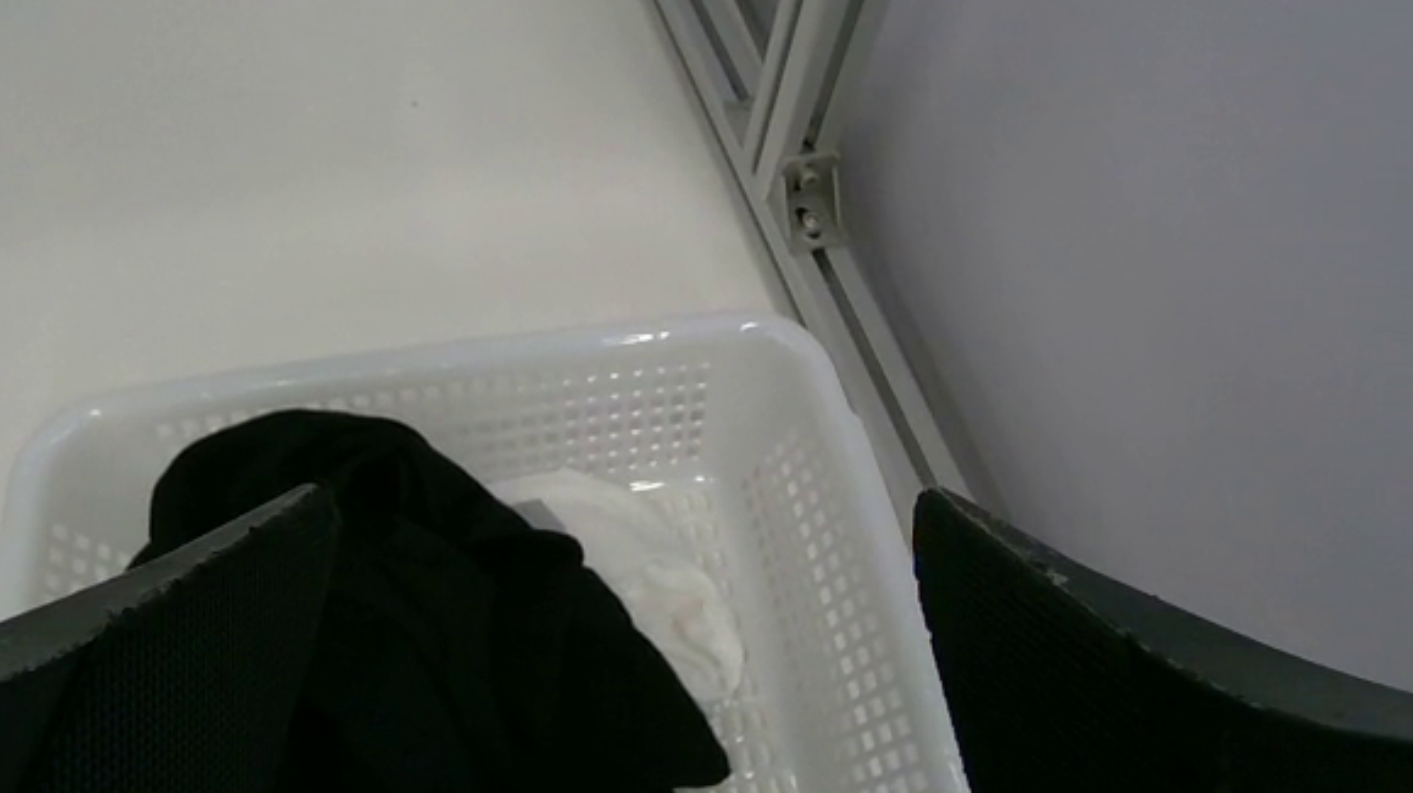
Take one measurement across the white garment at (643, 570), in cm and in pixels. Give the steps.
Physical size ~ 13.2 cm
Opposite edges: (549, 474), (741, 669)
Size in pixels = sqrt((741 - 549)**2 + (669 - 474)**2) = 274 px
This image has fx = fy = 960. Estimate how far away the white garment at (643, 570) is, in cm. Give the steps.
Distance = focal length * physical size / size in pixels = 960 * 13.2 / 274 = 46.2 cm
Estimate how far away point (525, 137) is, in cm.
63.0
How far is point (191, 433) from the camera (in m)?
0.41
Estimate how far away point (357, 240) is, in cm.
57.6
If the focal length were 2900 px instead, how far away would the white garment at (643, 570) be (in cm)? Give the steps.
Distance = focal length * physical size / size in pixels = 2900 * 13.2 / 274 = 139.7 cm
